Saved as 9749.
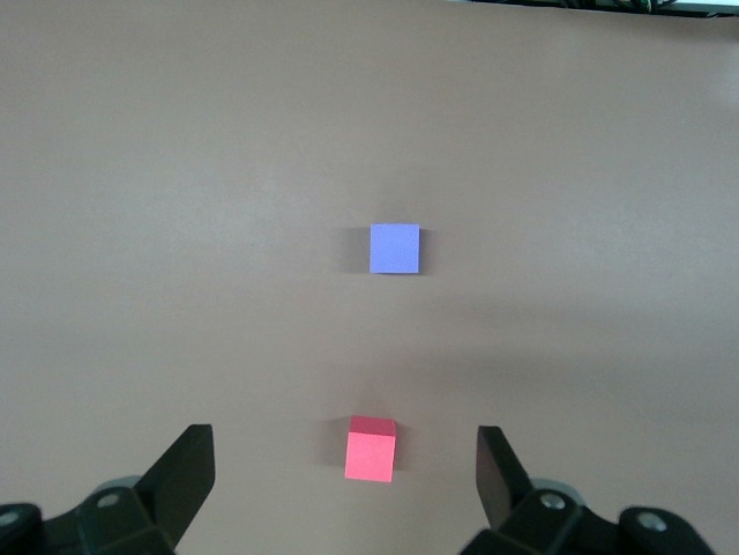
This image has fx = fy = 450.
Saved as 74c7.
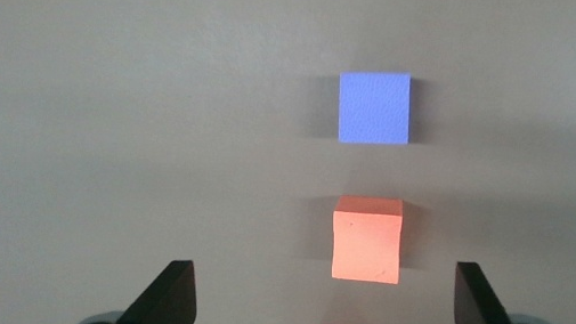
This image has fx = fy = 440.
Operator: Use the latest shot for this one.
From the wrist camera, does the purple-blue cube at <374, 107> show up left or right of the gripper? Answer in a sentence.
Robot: To reach the purple-blue cube at <374, 107>, the hand has to go right.
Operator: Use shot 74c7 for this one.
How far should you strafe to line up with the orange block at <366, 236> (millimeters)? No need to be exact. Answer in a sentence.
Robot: For the fingers to line up with the orange block at <366, 236>, the hand should shift 22 mm right.
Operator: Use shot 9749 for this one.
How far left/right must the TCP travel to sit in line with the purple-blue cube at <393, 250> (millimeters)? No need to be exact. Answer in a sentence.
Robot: To line the gripper up with the purple-blue cube at <393, 250>, it needs to move 34 mm right.
